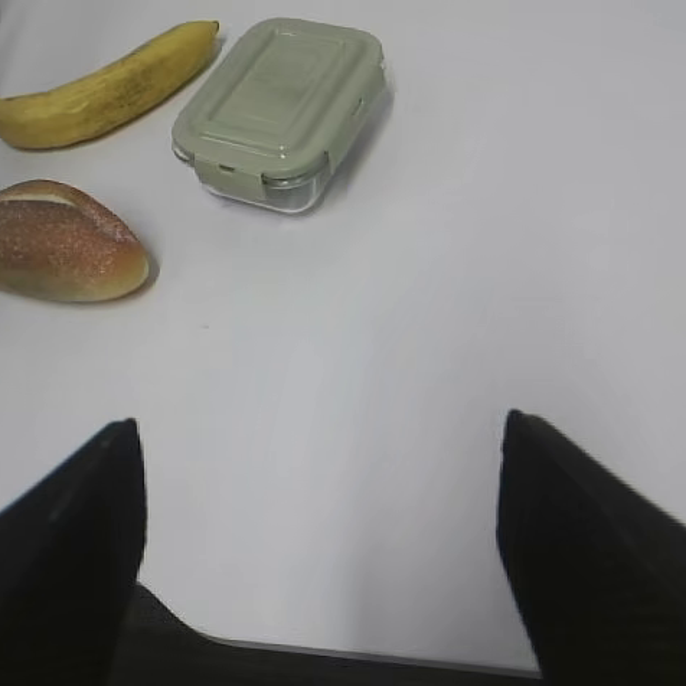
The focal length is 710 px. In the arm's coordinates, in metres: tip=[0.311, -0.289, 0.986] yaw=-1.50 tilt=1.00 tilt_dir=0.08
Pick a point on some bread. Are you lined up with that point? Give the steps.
Bread: pixel (52, 241)
Where the gripper would land if lowered straight down: (320, 658)
Error right in the image ~ -0.145 m
Error up in the image ~ 0.207 m
Image right, in the arm's axes = (cos(yaw), sin(yaw)) = (cos(-1.50), sin(-1.50)) = (0.071, -0.997)
Image up, in the arm's axes = (-sin(yaw), cos(yaw)) = (0.997, 0.071)
Move = error right * image right + error up * image up = -0.145 * (0.071, -0.997) + 0.207 * (0.997, 0.071) = (0.196, 0.159) m
Goal = tip + move = (0.311, -0.289) + (0.196, 0.159) = (0.507, -0.130) m
Distance to move = sqrt(0.196**2 + 0.159**2) = 0.252 m
Lined up (within 0.02 m)? 0.252 >= 0.02, so no
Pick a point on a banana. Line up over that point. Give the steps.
Banana: pixel (92, 94)
Where the gripper would land if lowered straight down: (320, 658)
Error right in the image ~ -0.154 m
Error up in the image ~ 0.360 m
Image right, in the arm's axes = (cos(yaw), sin(yaw)) = (cos(-1.50), sin(-1.50)) = (0.071, -0.997)
Image up, in the arm's axes = (-sin(yaw), cos(yaw)) = (0.997, 0.071)
Move = error right * image right + error up * image up = -0.154 * (0.071, -0.997) + 0.360 * (0.997, 0.071) = (0.348, 0.179) m
Goal = tip + move = (0.311, -0.289) + (0.348, 0.179) = (0.659, -0.110) m
Distance to move = sqrt(0.348**2 + 0.179**2) = 0.391 m
Lined up before the move (within 0.02 m)? 0.391 >= 0.02, so no
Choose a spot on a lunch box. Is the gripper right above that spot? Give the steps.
Lunch box: pixel (280, 108)
Where the gripper would land if lowered straight down: (320, 658)
Error right in the image ~ -0.021 m
Error up in the image ~ 0.296 m
Image right, in the arm's axes = (cos(yaw), sin(yaw)) = (cos(-1.50), sin(-1.50)) = (0.071, -0.997)
Image up, in the arm's axes = (-sin(yaw), cos(yaw)) = (0.997, 0.071)
Move = error right * image right + error up * image up = -0.021 * (0.071, -0.997) + 0.296 * (0.997, 0.071) = (0.294, 0.042) m
Goal = tip + move = (0.311, -0.289) + (0.294, 0.042) = (0.605, -0.247) m
Distance to move = sqrt(0.294**2 + 0.042**2) = 0.297 m
Lined up (within 0.02 m)? 0.297 >= 0.02, so no
